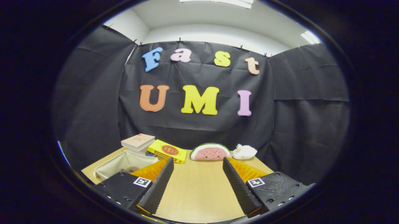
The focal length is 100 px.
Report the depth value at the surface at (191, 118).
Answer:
97.2 cm
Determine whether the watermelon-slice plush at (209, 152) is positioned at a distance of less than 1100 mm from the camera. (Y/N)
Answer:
Y
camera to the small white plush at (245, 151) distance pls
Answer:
64.5 cm
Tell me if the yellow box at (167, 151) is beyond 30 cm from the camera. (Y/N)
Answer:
Y
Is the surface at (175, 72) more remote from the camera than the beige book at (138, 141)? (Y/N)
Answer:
Y
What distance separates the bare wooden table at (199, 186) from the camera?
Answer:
36.2 cm
